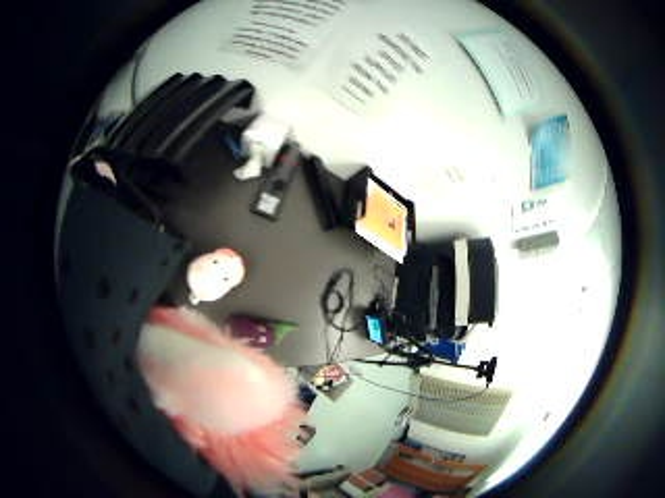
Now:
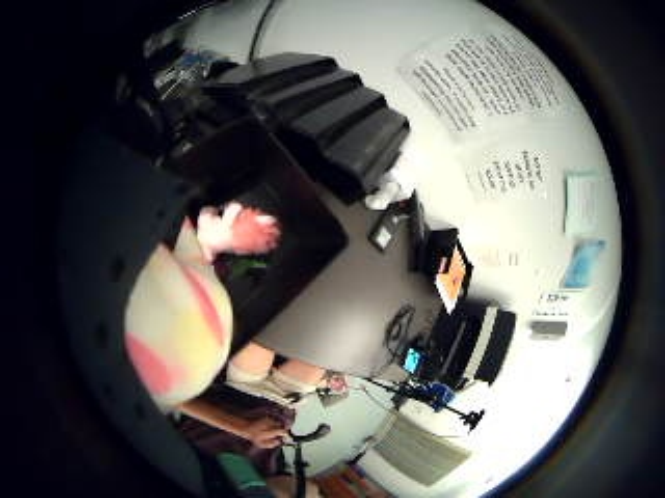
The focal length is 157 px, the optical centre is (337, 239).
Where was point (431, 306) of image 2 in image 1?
[375, 260]
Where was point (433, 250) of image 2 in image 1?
[349, 198]
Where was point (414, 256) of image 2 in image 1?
[324, 212]
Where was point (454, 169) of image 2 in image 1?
[323, 102]
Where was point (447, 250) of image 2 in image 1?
[362, 192]
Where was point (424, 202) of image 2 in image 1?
[317, 151]
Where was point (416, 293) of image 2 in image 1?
[347, 252]
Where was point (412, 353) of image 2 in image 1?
[370, 321]
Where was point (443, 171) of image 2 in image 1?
[315, 110]
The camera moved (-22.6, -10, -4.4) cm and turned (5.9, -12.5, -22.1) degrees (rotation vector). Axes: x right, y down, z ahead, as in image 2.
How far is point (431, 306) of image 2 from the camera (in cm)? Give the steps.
Match in image 1: (375, 260)
Lens distortion: too large to triangulate
Depth ≈ 70.4 cm
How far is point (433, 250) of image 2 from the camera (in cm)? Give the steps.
Match in image 1: (349, 198)
Lens distortion: too large to triangulate
Depth ≈ 65.6 cm
